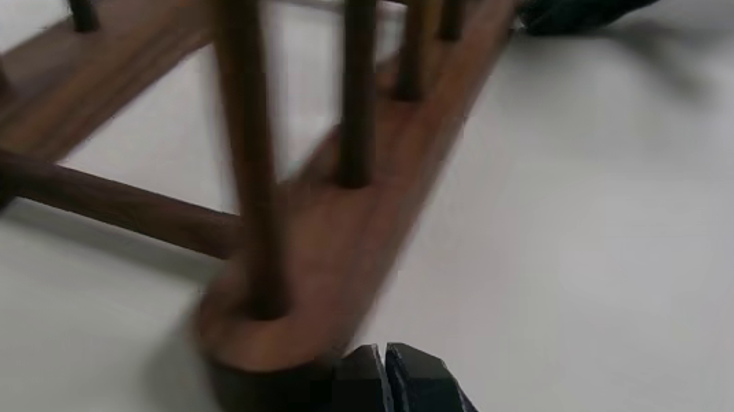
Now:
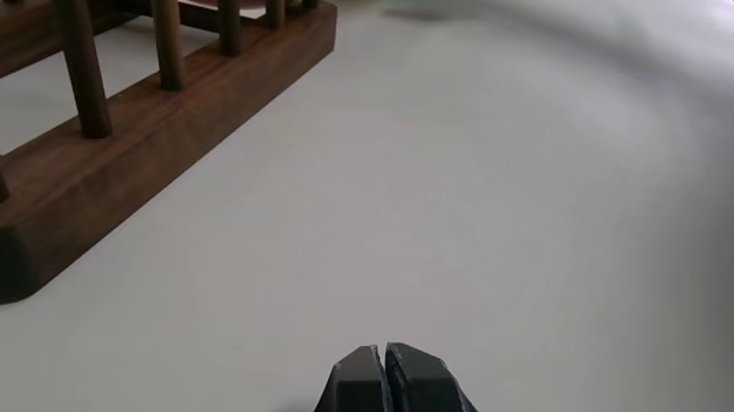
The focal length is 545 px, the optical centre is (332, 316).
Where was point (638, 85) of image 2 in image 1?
out of view
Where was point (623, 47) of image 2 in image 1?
out of view
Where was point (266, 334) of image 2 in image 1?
hidden
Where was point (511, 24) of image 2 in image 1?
out of view
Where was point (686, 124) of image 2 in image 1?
out of view
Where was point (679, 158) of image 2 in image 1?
out of view
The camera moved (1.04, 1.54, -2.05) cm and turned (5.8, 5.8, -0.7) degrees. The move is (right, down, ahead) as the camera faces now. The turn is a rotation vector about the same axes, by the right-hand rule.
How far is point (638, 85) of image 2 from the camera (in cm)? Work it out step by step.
In image 1: out of view, so can't triangulate
Estimated depth ≈ 27.3 cm
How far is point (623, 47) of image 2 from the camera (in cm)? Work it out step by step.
In image 1: out of view, so can't triangulate
Estimated depth ≈ 31.6 cm
